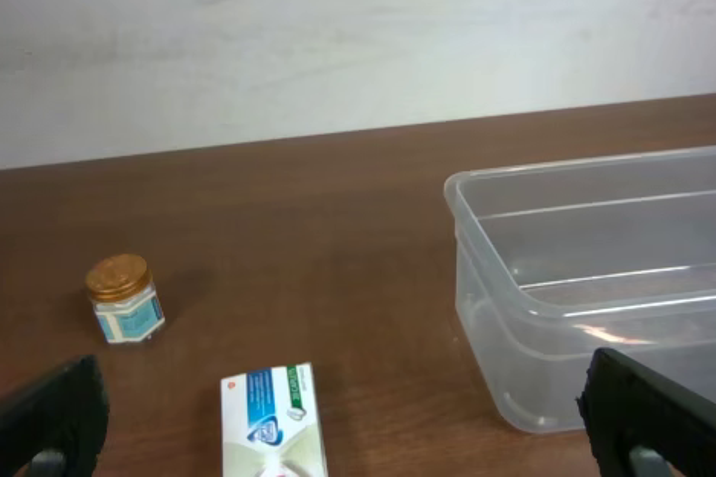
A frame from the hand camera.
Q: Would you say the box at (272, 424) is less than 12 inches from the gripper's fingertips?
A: yes
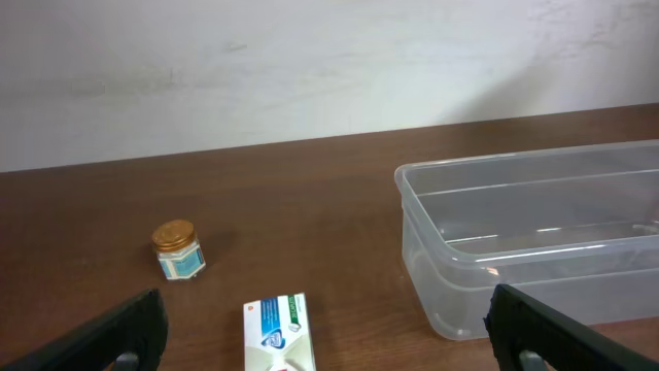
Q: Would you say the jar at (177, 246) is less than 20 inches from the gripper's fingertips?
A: yes
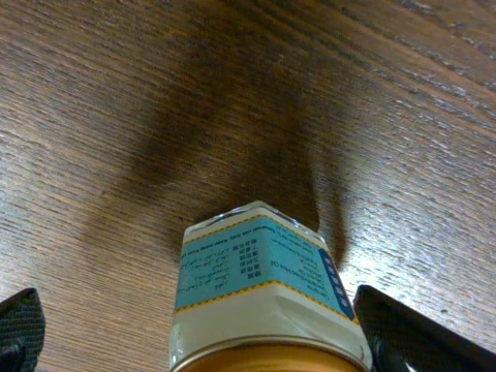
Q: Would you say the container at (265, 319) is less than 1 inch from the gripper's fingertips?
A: no
